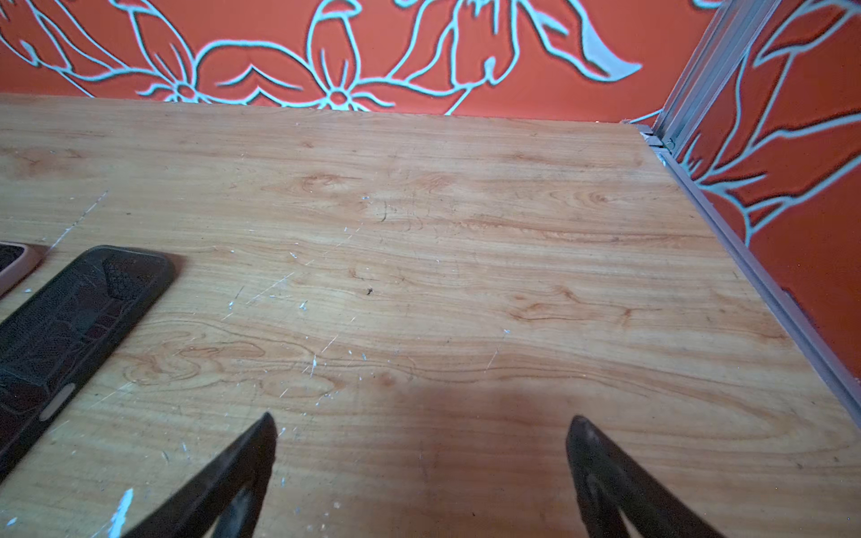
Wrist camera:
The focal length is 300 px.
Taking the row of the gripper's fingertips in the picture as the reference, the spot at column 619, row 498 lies below it.
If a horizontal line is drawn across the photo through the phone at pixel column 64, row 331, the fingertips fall below it.
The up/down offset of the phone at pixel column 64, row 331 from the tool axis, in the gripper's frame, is 37 mm down.
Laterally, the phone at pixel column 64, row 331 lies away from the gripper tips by 225 mm to the left.
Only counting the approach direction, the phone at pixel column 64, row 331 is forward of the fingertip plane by 93 mm.
